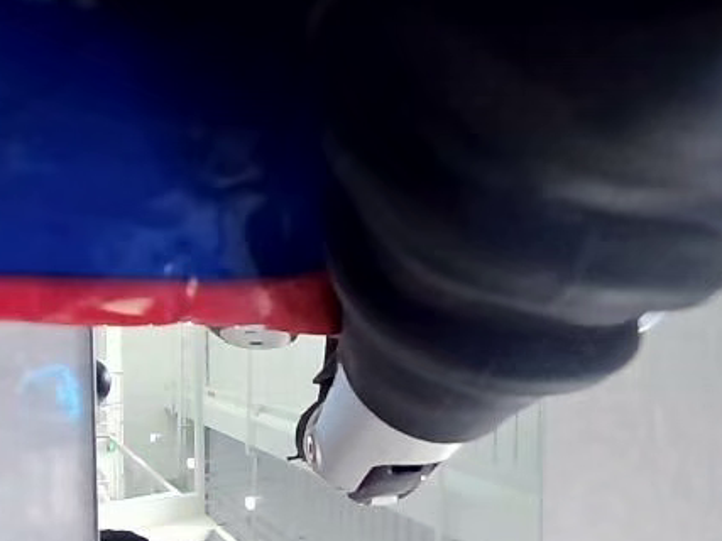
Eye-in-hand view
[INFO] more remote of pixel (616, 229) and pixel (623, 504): pixel (623, 504)
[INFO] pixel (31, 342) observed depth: 354 mm
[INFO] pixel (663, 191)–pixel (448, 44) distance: 34 mm
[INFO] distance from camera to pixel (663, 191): 73 mm
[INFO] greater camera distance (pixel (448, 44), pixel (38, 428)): pixel (38, 428)
